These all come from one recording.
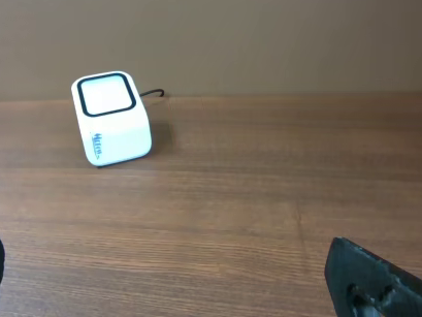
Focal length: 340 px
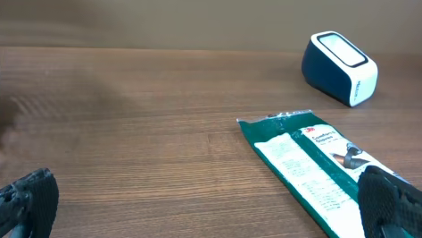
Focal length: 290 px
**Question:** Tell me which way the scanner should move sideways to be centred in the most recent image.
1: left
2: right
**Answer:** 1: left

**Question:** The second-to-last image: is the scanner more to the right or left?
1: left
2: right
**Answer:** 1: left

